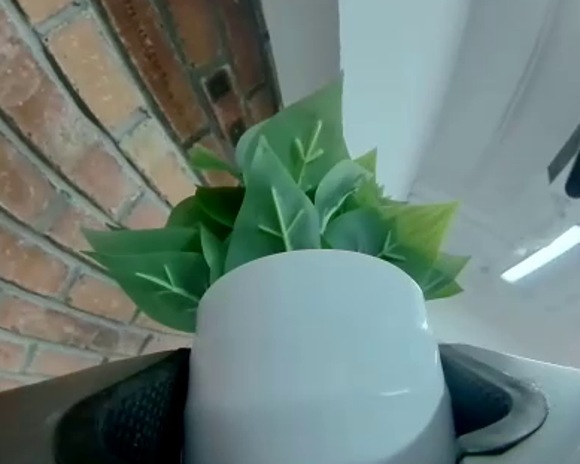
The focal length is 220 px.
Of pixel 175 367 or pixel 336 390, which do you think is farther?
pixel 175 367

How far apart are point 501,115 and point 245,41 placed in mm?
2006

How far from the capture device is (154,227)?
0.911 feet

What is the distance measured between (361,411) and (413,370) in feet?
0.073

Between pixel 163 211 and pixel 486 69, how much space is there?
2.027 meters

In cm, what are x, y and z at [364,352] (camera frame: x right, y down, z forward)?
(2.1, 3.5, 5.8)

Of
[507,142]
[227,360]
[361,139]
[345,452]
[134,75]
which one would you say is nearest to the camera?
[345,452]

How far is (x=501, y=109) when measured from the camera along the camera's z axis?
1165 millimetres

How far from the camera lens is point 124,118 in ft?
0.630

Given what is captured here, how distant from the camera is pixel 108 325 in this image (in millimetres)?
264

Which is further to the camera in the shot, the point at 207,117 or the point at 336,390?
the point at 207,117

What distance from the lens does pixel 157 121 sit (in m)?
0.222

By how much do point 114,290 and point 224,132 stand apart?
0.855 feet

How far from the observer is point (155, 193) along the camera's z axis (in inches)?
10.30

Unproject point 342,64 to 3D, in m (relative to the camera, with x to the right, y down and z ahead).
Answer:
(0.051, -0.177, 0.206)

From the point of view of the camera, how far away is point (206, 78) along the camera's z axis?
241 mm

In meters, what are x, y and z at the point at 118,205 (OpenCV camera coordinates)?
(-0.194, -0.032, 0.227)

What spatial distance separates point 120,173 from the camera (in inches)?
8.43

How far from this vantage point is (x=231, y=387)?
0.194 feet

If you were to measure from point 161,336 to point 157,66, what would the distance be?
0.413m

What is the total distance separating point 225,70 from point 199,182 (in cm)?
15.3

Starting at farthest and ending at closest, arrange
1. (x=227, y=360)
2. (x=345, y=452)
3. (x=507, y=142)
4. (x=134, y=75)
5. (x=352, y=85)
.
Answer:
(x=507, y=142) → (x=352, y=85) → (x=134, y=75) → (x=227, y=360) → (x=345, y=452)

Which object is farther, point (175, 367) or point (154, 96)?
point (154, 96)
